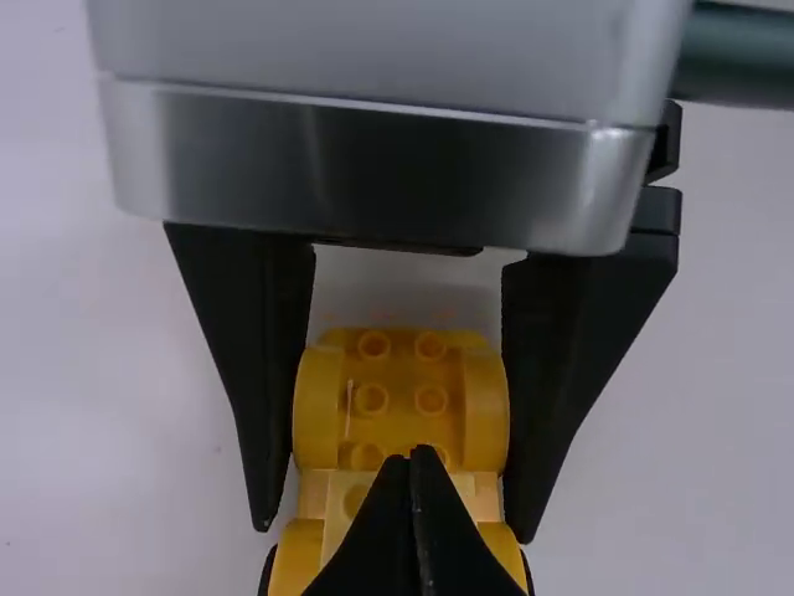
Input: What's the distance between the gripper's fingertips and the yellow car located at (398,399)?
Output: 0.03 m from the fingertips.
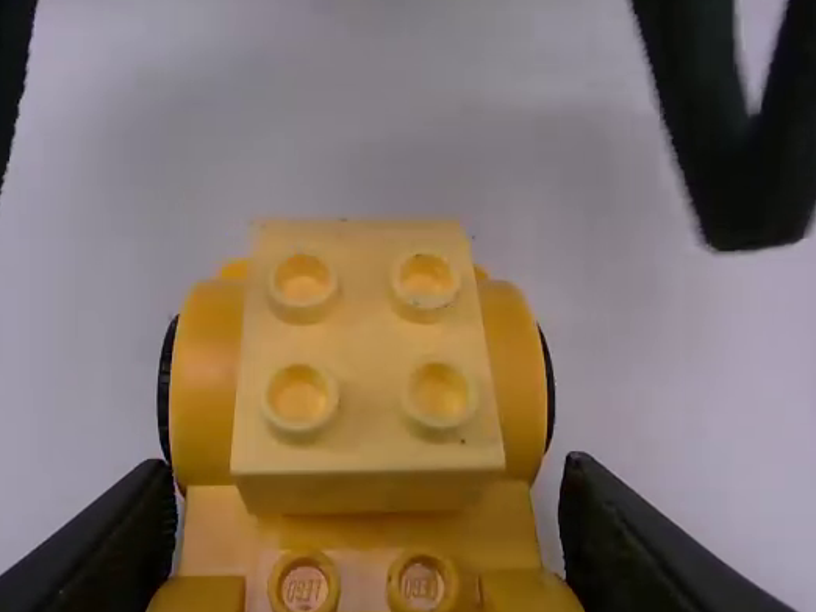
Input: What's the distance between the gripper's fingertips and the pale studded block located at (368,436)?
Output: 0.03 m from the fingertips.
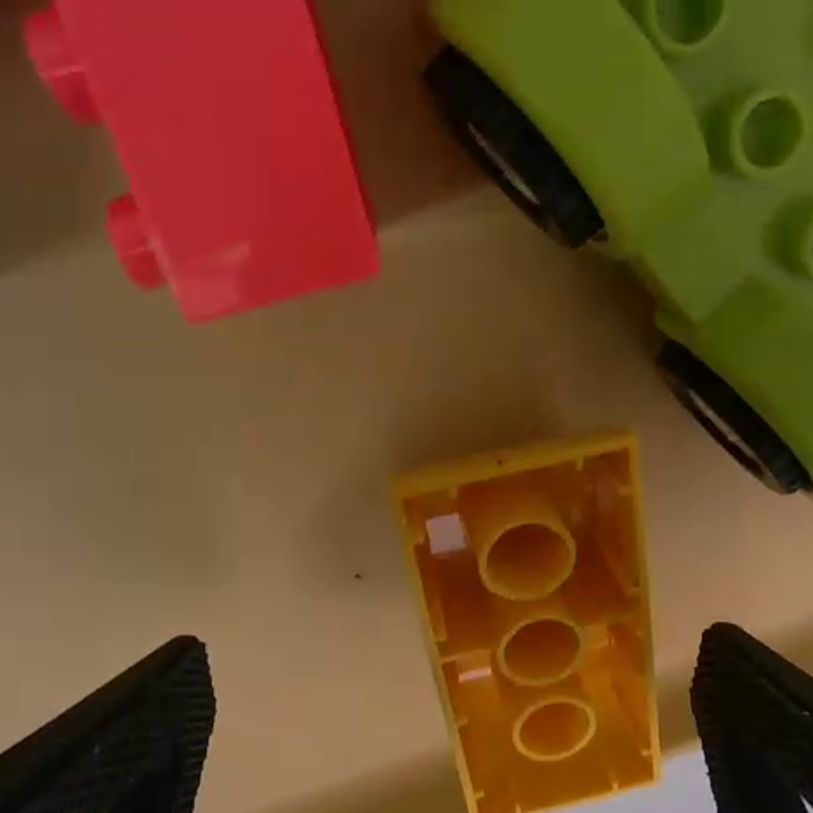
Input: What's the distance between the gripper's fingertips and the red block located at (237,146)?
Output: 0.07 m from the fingertips.
